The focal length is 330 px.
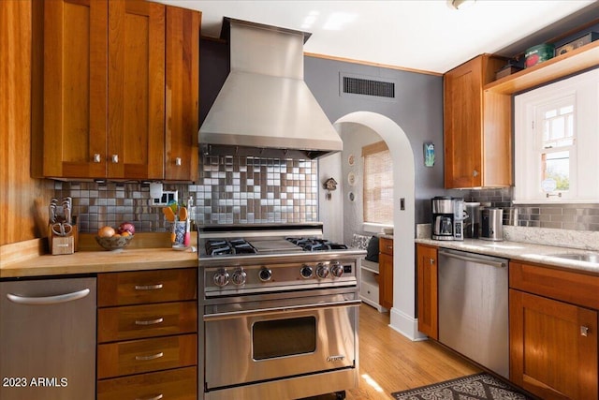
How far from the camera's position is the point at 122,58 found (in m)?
1.97

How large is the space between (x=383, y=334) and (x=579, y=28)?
2843mm

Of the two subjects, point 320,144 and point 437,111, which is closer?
point 320,144

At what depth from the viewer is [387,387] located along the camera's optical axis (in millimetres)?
2193

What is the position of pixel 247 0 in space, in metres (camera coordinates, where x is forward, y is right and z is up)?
(2.01, -0.32, 1.23)

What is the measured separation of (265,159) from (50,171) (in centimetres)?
138

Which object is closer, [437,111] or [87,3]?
[87,3]

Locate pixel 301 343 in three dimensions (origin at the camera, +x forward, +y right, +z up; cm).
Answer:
(196, 1, -86)

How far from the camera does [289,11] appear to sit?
6.98 feet

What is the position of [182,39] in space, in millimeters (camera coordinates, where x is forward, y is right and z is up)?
(2084, -745, 1023)

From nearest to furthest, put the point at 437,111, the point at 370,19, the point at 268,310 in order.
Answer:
the point at 268,310 → the point at 370,19 → the point at 437,111

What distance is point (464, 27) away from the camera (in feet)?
7.57

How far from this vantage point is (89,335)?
63.6 inches

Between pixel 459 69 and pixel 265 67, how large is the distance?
6.02 feet

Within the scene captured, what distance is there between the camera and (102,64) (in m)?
1.93

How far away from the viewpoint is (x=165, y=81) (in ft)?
6.72

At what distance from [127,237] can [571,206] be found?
3121 mm

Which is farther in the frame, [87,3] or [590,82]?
[590,82]

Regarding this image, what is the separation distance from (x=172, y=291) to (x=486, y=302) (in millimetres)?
2081

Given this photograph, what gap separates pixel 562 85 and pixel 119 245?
10.9 ft

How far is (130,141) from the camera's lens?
6.52 ft

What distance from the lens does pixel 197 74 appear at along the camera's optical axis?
2.12 metres

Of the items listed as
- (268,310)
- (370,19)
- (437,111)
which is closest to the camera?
(268,310)
